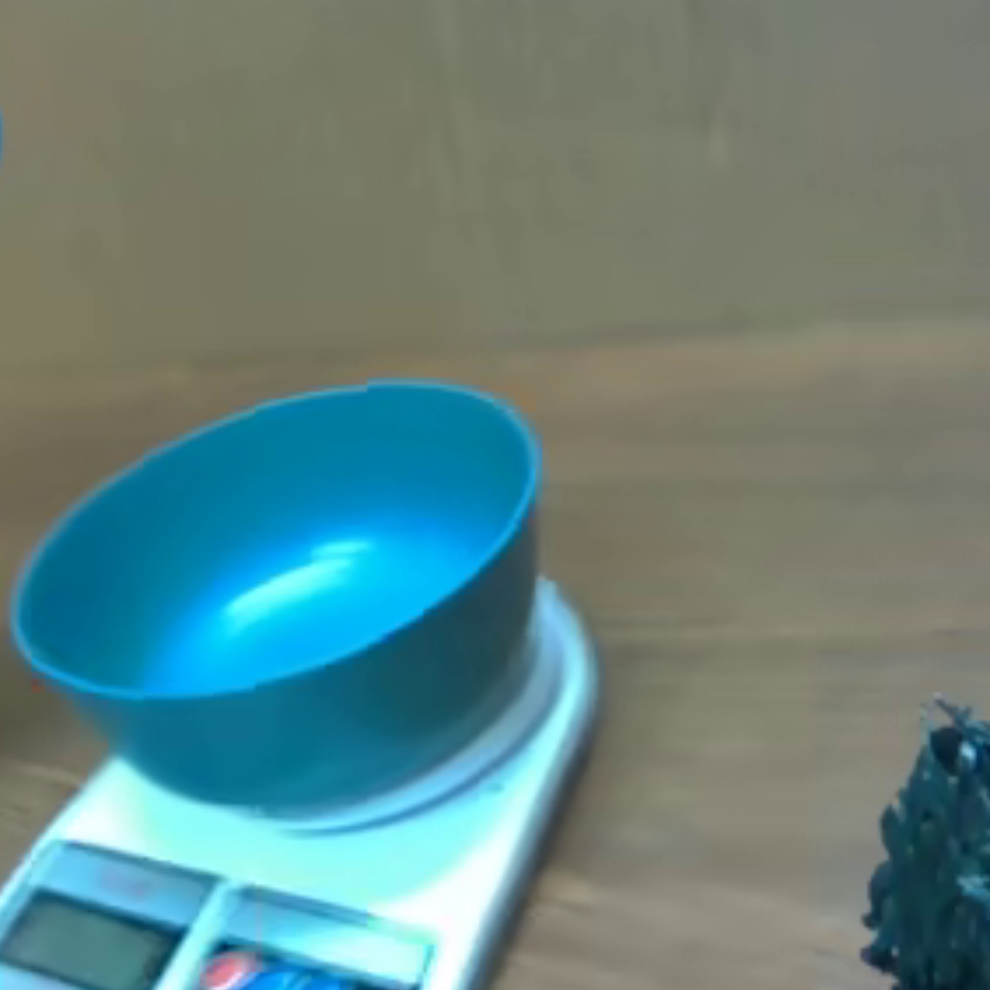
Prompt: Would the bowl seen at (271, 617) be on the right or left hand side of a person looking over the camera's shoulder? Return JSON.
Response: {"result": "left"}

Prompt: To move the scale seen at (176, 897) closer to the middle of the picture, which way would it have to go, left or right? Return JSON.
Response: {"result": "right"}

